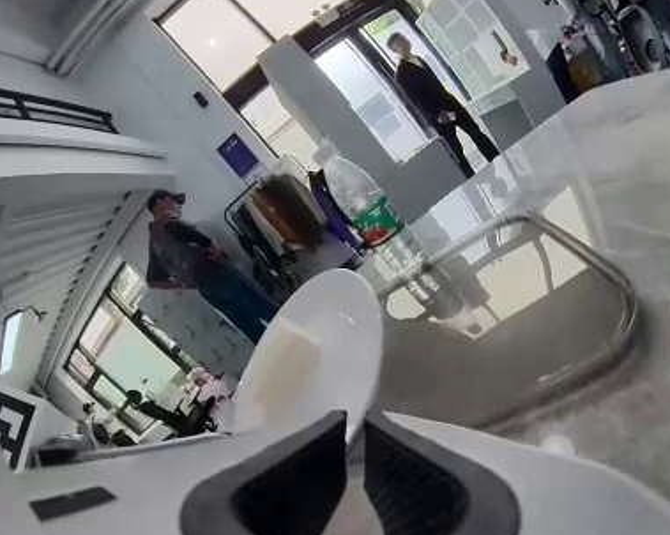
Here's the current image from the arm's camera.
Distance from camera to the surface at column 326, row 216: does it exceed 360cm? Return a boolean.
False

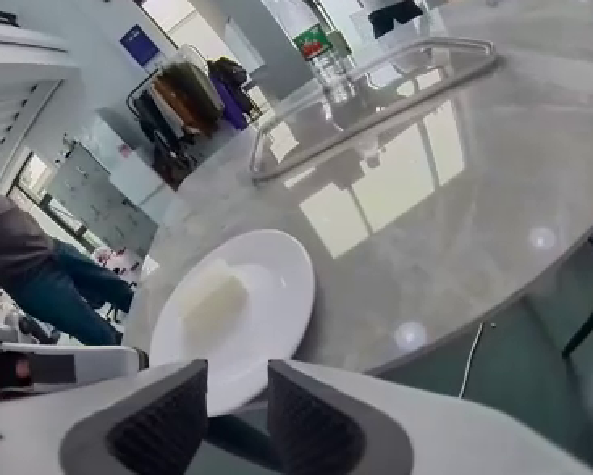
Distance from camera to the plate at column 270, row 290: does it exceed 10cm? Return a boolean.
True

